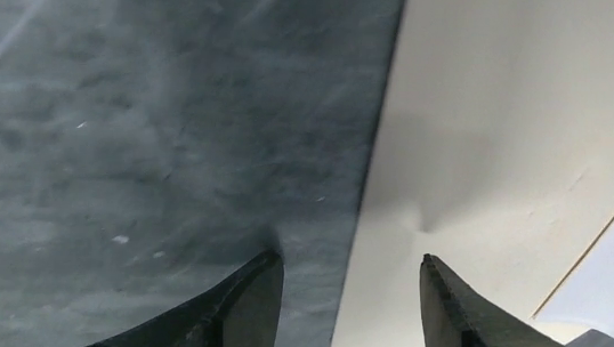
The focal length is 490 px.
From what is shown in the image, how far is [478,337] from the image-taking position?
0.079 m

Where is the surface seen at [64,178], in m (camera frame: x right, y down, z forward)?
(-0.054, 0.001, 0.119)

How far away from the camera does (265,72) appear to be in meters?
0.110

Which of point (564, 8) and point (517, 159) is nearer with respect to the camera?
point (564, 8)

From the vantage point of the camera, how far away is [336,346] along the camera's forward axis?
0.199 metres

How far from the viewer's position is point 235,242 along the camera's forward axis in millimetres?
145

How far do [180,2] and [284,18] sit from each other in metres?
0.020

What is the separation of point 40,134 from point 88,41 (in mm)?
25

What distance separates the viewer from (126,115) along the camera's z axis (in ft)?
0.365

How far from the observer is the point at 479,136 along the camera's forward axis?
136 mm

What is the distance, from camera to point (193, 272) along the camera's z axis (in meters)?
0.150

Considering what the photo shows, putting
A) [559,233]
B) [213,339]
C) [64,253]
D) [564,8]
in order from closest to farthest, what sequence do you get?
1. [213,339]
2. [564,8]
3. [64,253]
4. [559,233]

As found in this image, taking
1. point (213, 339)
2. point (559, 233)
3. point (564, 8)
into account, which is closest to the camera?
point (213, 339)

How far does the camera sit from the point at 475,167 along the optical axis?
144mm

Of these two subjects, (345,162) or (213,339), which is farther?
(345,162)

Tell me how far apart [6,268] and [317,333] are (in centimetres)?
10.5

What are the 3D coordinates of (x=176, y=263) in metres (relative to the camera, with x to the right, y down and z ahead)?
(-0.037, 0.026, 0.146)

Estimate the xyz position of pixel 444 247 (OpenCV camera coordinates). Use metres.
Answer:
(0.049, 0.026, 0.168)

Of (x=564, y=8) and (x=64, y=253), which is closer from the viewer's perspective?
(x=564, y=8)

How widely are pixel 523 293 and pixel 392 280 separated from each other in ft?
0.235

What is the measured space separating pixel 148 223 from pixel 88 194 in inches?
0.65

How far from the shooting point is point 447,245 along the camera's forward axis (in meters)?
0.168

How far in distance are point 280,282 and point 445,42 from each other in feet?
0.260
